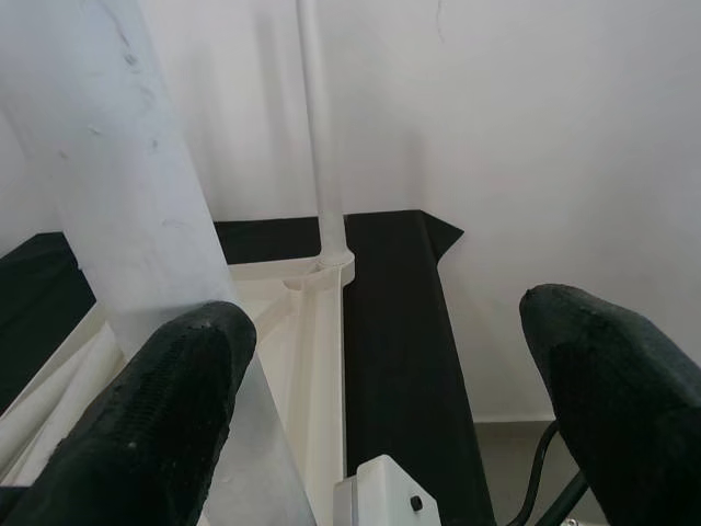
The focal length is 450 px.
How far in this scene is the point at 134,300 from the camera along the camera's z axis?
9.4 cm

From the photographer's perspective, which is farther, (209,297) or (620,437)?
(209,297)

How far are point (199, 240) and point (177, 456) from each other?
0.047m

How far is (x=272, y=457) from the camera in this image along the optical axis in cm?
11.5

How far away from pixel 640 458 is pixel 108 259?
10.0cm

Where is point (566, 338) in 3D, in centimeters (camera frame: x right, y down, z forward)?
(4.0, 1.4, 8.2)

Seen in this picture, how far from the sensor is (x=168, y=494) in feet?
0.201

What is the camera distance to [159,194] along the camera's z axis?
8.9 centimetres

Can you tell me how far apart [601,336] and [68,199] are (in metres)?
0.100

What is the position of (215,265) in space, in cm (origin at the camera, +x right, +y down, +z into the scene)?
(-3.1, 0.0, 10.0)

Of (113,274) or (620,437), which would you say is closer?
(620,437)

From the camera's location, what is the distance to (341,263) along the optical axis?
616 millimetres

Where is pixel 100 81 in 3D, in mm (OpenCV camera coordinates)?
(-45, -33, 78)

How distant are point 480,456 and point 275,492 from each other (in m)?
0.316

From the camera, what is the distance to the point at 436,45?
2.204 ft

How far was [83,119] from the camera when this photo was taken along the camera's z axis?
0.258 feet

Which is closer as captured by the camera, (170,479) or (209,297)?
(170,479)

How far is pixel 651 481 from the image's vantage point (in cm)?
6.2

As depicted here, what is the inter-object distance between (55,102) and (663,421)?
0.356 feet

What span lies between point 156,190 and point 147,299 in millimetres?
24

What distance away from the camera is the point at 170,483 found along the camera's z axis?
2.44 inches
